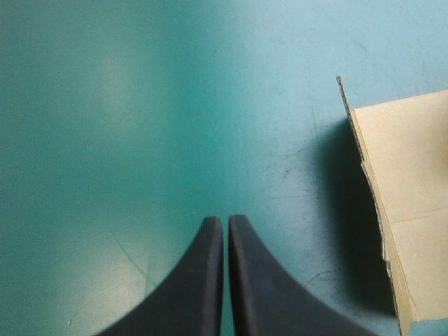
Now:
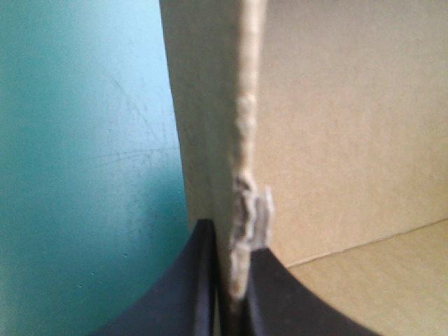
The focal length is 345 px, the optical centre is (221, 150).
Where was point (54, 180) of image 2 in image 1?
[309, 149]
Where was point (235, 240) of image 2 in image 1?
moved
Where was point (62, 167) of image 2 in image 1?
[315, 136]
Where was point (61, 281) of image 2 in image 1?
[323, 250]
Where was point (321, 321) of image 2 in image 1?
on the gripper
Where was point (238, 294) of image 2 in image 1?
moved
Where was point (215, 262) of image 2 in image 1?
on the gripper
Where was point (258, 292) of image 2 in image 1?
on the gripper
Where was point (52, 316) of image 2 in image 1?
[318, 285]
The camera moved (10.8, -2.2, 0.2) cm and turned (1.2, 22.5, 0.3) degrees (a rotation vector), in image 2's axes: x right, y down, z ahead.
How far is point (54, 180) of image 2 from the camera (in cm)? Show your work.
Match in image 1: (309, 149)
Lens distortion: small
Without the rotation = (309, 149) rotated by (-1.2, -22.5, -0.3) degrees = (171, 156)
Shift in x = 171 - 54 = 117 px
Pixels from centre = 171 - 221 = -50 px
Depth = (focal length · move right - pixels from centre · move ahead) / shift = (345 · 10.8 - (-50) · 0.2) / 117 = (3726 - (-10)) / 117 = 3736 / 117 = 31.9 cm
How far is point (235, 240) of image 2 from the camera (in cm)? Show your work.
Match in image 1: it moved, so can't triangulate
Depth ≈ 8.9 cm
